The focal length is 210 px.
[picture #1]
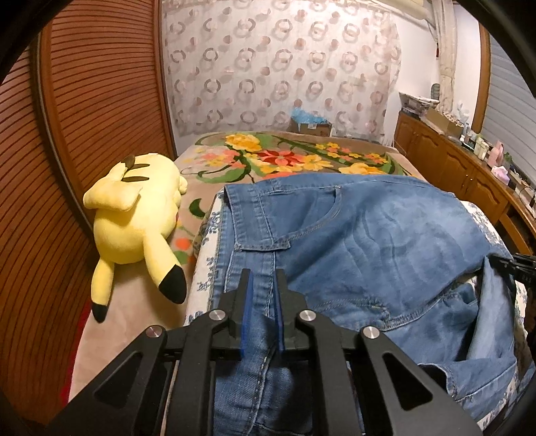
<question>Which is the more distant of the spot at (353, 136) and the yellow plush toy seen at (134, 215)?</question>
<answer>The spot at (353, 136).</answer>
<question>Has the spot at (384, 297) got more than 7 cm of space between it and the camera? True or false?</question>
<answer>True.</answer>
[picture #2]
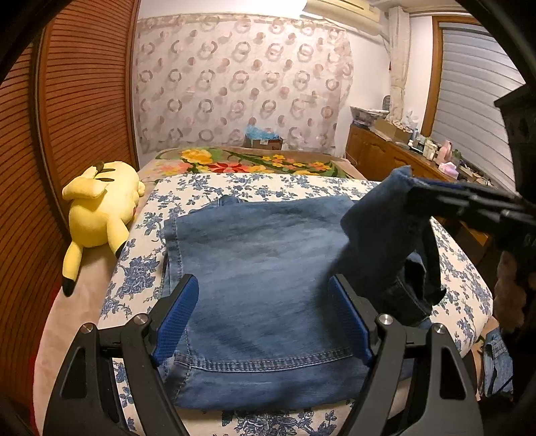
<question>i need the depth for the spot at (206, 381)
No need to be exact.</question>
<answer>12 cm.</answer>
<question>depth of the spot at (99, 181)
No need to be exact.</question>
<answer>43 cm.</answer>
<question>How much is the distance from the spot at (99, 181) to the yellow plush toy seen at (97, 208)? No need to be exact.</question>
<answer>8 cm.</answer>
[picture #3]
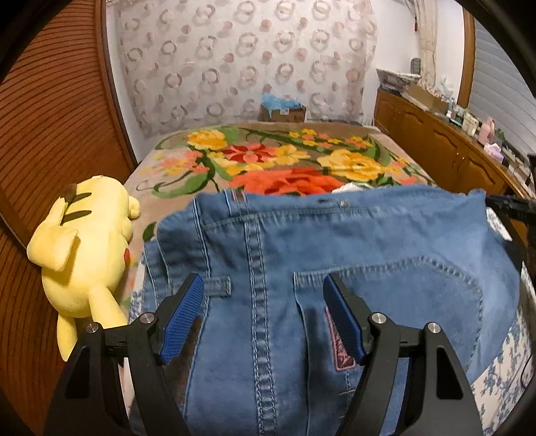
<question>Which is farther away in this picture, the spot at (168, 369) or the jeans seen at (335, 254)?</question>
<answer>The jeans seen at (335, 254).</answer>
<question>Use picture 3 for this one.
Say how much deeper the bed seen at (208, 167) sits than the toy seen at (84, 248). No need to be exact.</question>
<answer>47 cm.</answer>
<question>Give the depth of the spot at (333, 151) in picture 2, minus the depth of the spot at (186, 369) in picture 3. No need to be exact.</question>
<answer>200 cm.</answer>
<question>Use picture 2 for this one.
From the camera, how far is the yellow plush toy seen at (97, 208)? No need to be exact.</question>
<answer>42 cm.</answer>
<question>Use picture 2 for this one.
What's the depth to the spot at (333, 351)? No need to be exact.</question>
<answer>15 cm.</answer>
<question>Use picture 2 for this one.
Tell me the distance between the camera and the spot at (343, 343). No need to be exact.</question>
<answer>16 cm.</answer>
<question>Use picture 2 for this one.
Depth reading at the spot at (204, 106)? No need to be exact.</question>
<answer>168 cm.</answer>
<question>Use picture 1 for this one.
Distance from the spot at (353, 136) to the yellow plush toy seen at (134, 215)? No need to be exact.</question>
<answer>199 cm.</answer>
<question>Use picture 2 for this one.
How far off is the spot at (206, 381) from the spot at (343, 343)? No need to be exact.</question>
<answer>12 cm.</answer>
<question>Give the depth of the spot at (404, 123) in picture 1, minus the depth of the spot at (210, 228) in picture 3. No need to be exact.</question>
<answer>135 cm.</answer>
